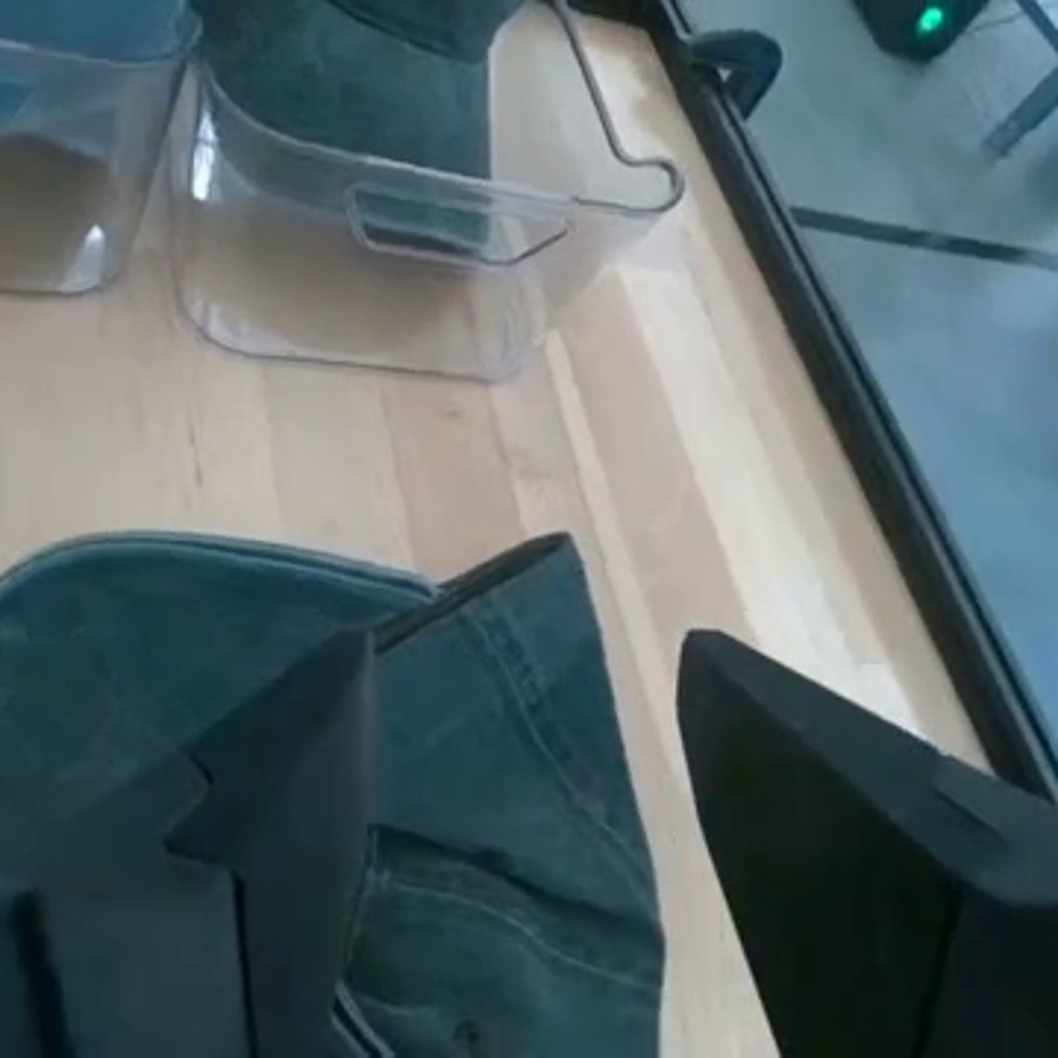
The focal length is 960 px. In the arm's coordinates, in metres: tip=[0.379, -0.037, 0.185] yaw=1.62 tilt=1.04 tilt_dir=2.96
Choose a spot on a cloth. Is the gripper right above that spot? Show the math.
Cloth: at (145, 656)
Where the gripper would land: (219, 996)
Error right in the image ≈ -0.036 m
Error up in the image ≈ 0.074 m
Image right, in the arm's axes = (cos(yaw), sin(yaw)) = (cos(1.62), sin(1.62)) = (-0.049, 0.999)
Image up, in the arm's axes = (-sin(yaw), cos(yaw)) = (-0.999, -0.049)
Move = error right × image right + error up × image up = -0.036 × (-0.049, 0.999) + 0.074 × (-0.999, -0.049) = (-0.072, -0.040) m
Goal = tip + move = (0.379, -0.037) + (-0.072, -0.040) = (0.307, -0.077) m
Distance to move = √((-0.072)² + (-0.040)²) = 0.082 m
Lined up (within 0.02 m)? 0.082 ≥ 0.02, so no
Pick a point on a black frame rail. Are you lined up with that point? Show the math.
Black frame rail: at (880, 504)
Where the gripper would land: (219, 996)
Error right in the image ≈ 0.278 m
Error up in the image ≈ 0.228 m
Image right, in the arm's axes = (cos(yaw), sin(yaw)) = (cos(1.62), sin(1.62)) = (-0.049, 0.999)
Image up, in the arm's axes = (-sin(yaw), cos(yaw)) = (-0.999, -0.049)
Move = error right × image right + error up × image up = 0.278 × (-0.049, 0.999) + 0.228 × (-0.999, -0.049) = (-0.241, 0.267) m
Goal = tip + move = (0.379, -0.037) + (-0.241, 0.267) = (0.138, 0.230) m
Distance to move = √((-0.241)² + 0.267²) = 0.360 m
Lined up (within 0.02 m)? 0.360 ≥ 0.02, so no
